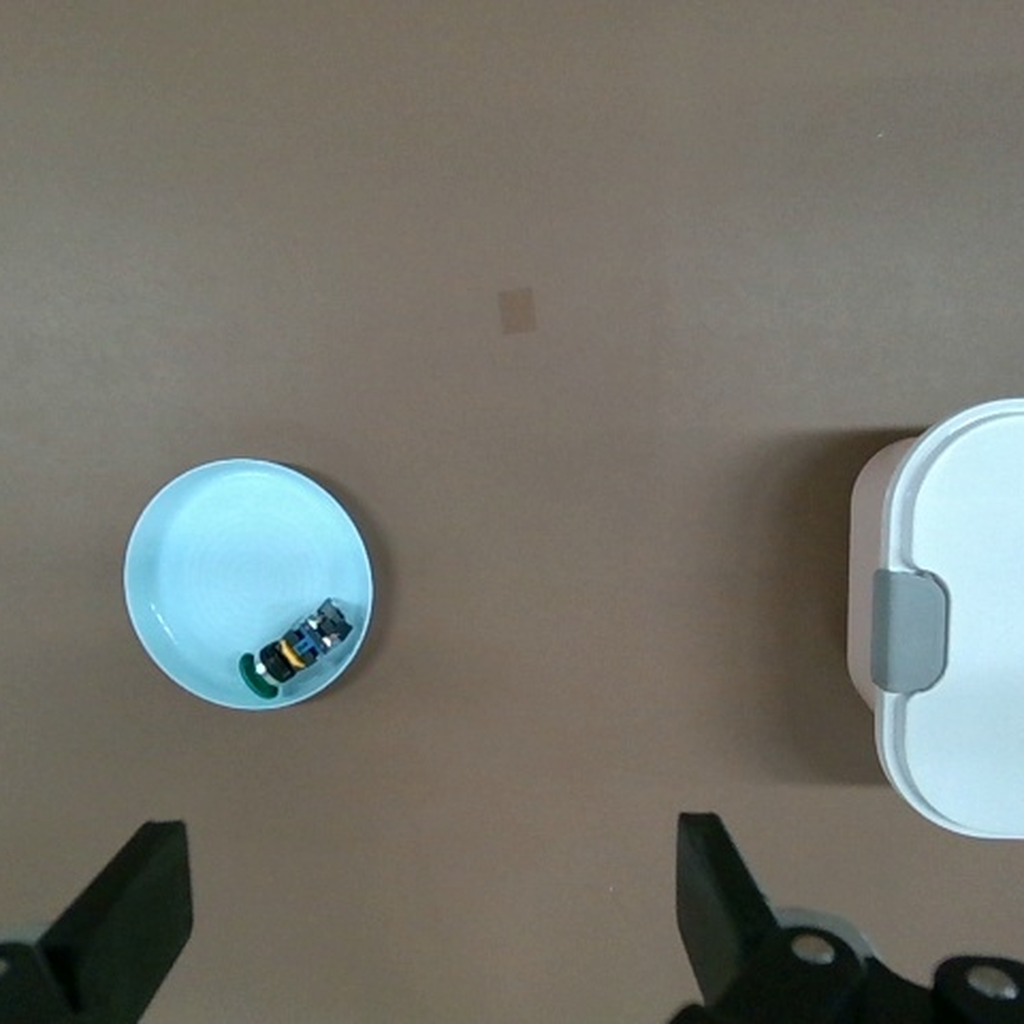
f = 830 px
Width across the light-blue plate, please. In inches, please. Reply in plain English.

I'd estimate 7.3 inches.

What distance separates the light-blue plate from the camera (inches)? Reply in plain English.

Somewhere near 24.0 inches.

